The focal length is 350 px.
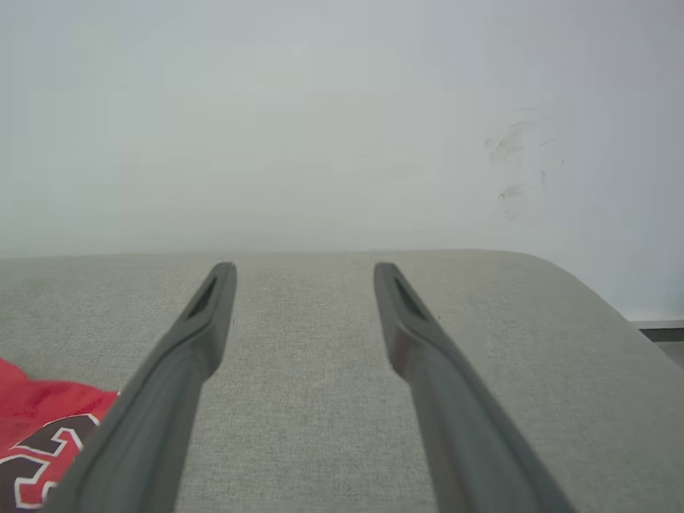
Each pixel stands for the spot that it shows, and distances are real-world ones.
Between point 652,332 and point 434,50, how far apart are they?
2.571ft

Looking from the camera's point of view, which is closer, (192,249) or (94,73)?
(94,73)

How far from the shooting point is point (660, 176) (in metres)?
0.67

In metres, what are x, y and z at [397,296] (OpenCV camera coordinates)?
(0.014, 0.010, 0.092)

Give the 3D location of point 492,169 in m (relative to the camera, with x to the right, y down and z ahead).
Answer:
(0.265, -0.155, 0.648)

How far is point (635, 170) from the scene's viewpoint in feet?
2.16

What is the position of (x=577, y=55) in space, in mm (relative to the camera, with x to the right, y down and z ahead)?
(367, -315, 569)

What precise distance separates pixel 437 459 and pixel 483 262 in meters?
0.45

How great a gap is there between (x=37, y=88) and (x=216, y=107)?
0.33m

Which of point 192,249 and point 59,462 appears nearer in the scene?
point 59,462

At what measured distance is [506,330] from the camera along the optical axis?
0.35 meters

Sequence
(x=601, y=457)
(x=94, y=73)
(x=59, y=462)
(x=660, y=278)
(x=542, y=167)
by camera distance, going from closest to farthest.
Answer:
(x=59, y=462), (x=601, y=457), (x=94, y=73), (x=542, y=167), (x=660, y=278)

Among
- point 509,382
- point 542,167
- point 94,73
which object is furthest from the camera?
point 542,167

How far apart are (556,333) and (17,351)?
516 millimetres

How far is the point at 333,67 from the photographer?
55.9cm

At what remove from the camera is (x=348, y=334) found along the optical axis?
0.33 metres

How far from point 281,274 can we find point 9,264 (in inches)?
17.04

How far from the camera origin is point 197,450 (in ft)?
0.73

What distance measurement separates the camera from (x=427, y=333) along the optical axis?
80 mm

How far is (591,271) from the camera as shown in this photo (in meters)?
0.75

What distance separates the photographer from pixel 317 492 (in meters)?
0.21

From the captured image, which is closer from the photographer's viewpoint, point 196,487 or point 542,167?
point 196,487

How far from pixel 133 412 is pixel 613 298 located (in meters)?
0.95
